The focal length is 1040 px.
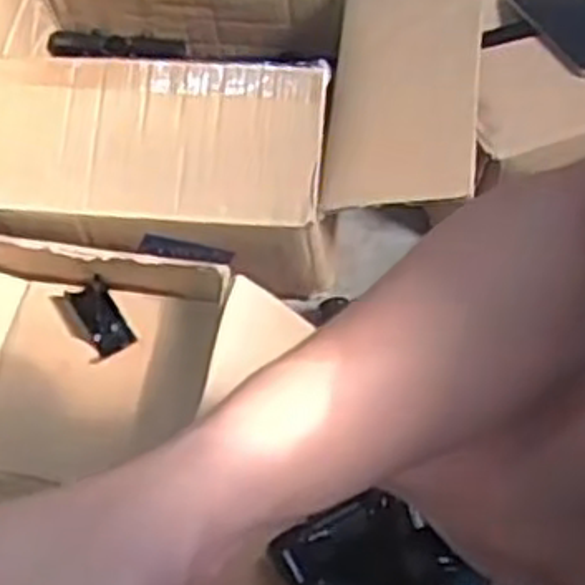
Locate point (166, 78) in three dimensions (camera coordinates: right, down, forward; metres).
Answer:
(-0.108, -0.185, 0.910)

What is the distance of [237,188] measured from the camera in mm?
877

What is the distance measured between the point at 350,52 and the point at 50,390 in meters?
0.398

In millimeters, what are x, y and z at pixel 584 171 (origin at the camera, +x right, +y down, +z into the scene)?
(128, -53, 445)

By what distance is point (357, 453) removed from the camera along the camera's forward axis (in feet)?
1.289

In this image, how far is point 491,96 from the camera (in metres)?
0.935

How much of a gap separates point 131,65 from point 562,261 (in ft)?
1.860

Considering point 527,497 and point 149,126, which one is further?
point 149,126

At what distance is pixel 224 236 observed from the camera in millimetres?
891

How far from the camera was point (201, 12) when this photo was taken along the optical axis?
3.438 feet

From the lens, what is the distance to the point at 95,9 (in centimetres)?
104.9

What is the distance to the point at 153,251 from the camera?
898mm

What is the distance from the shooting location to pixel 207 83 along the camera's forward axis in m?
0.908

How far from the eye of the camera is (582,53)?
95.0 centimetres

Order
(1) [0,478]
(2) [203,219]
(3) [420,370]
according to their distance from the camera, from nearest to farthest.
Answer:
(3) [420,370] < (1) [0,478] < (2) [203,219]

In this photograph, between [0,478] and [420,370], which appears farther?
[0,478]

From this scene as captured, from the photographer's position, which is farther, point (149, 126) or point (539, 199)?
point (149, 126)

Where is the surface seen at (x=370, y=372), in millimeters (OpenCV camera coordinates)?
(29, 30, 390)

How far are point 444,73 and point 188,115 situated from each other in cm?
24.3

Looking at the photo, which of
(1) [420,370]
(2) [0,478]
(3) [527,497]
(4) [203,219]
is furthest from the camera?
(4) [203,219]

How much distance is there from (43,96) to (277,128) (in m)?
0.209

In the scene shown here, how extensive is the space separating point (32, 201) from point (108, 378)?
0.545 ft

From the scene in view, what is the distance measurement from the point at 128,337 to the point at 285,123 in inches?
8.81
